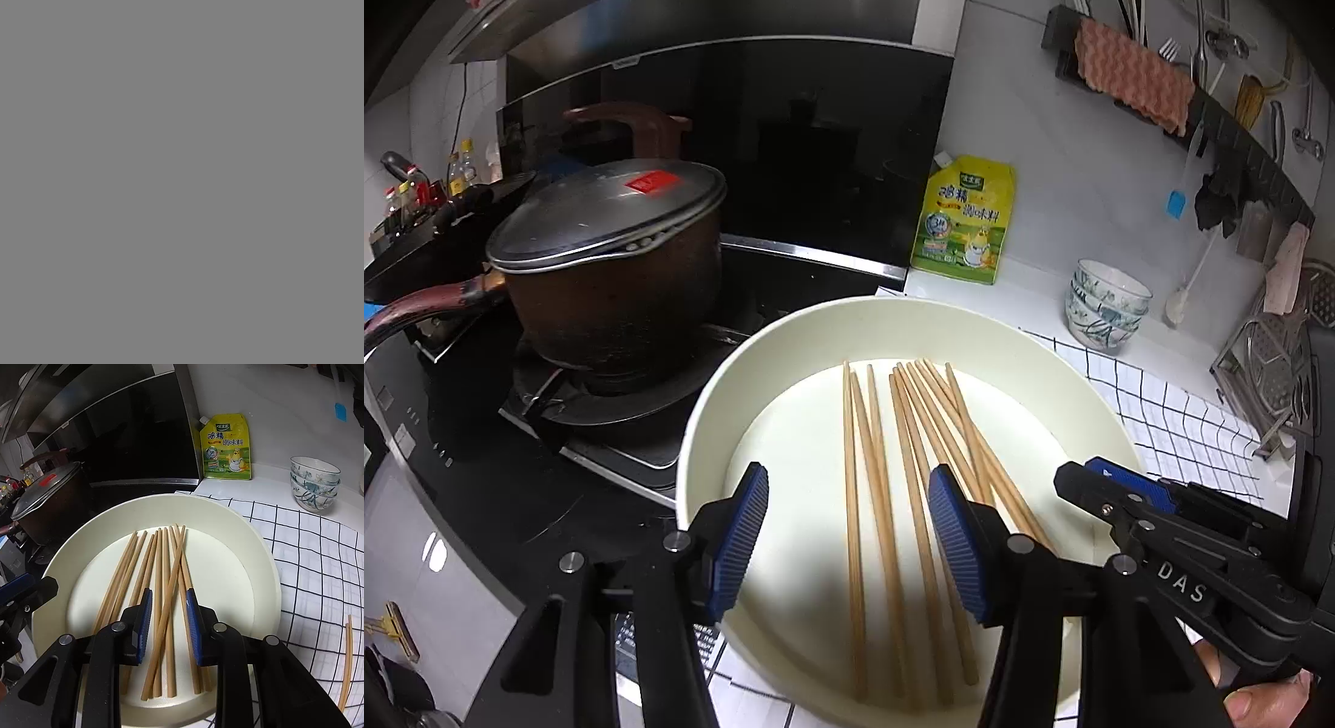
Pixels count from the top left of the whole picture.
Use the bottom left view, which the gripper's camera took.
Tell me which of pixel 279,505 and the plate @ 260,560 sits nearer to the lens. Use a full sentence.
The nearer to the camera, of pixel 279,505 and the plate @ 260,560, is the plate @ 260,560.
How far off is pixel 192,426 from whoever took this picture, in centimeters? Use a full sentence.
Pixel 192,426 has a depth from the camera of 32.4 centimeters.
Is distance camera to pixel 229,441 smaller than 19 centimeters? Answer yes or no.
No.
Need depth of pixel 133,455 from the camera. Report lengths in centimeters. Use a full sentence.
The distance from the camera to pixel 133,455 is 43.4 centimeters.
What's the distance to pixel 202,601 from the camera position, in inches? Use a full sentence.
Measured from the camera, pixel 202,601 is 7.5 inches away.
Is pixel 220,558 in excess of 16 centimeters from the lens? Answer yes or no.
Yes.
